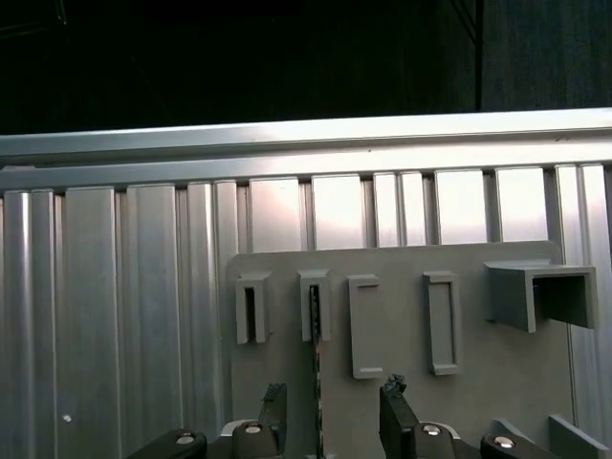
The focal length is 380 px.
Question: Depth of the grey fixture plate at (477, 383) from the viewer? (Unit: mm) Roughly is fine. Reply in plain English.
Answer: The grey fixture plate at (477, 383) is at a depth of 230 millimeters.

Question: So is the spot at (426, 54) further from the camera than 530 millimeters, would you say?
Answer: yes

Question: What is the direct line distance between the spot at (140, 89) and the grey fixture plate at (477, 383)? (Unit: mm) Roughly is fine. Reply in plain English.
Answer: The spot at (140, 89) and the grey fixture plate at (477, 383) are 1077 millimeters apart.

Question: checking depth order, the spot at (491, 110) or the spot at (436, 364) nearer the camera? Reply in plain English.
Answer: Of the spot at (491, 110) and the spot at (436, 364), the lower depth value goes to the spot at (436, 364).

